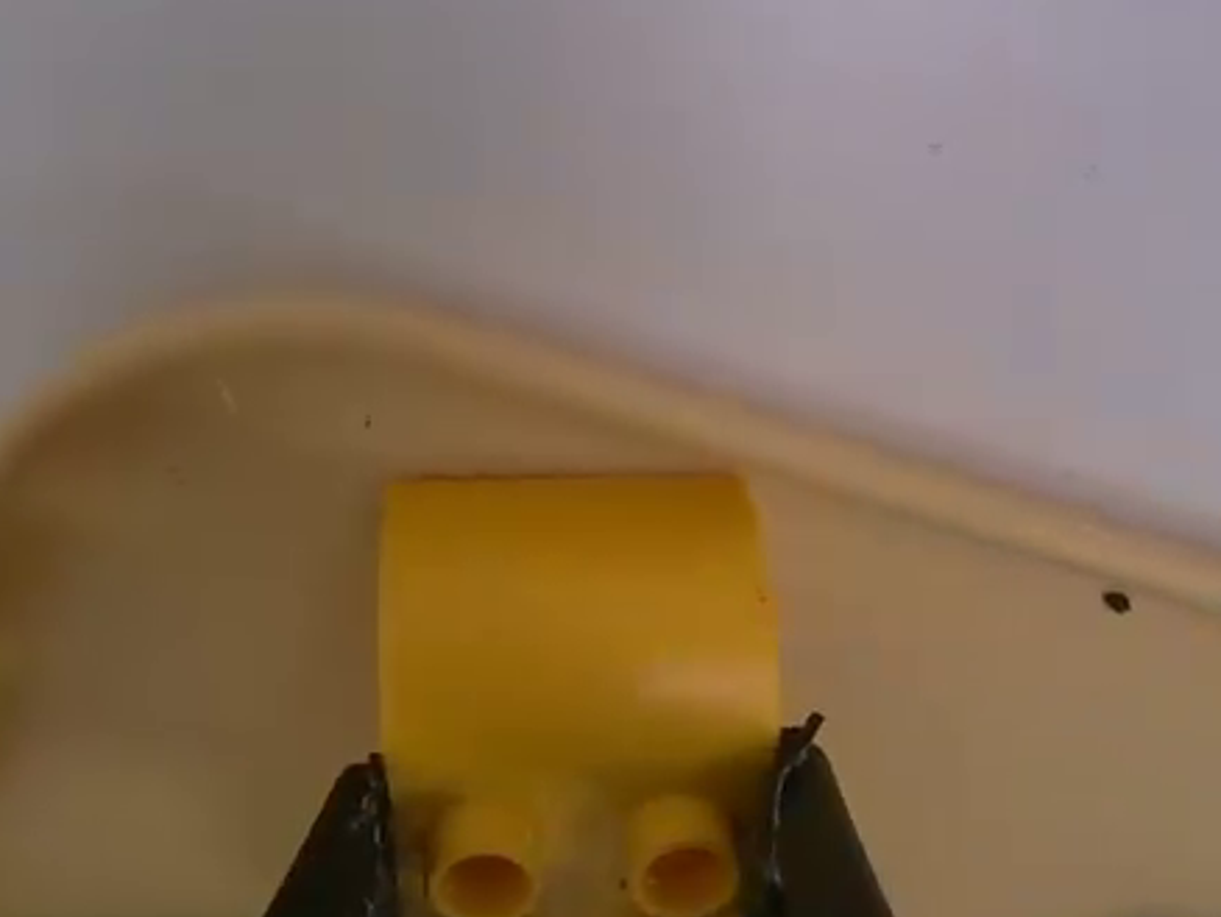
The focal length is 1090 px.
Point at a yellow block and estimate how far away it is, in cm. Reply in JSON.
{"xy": [578, 675], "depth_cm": 8.0}
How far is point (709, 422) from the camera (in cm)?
9.5
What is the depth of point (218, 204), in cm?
9.0
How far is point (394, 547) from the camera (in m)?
0.08
